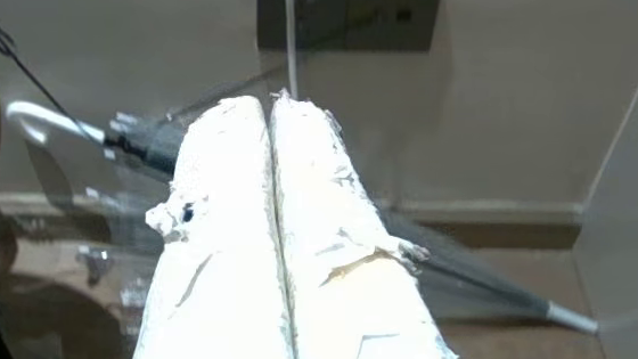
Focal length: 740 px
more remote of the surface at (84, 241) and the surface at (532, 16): the surface at (84, 241)
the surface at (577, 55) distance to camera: 80.4cm
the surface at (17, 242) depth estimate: 96.2cm
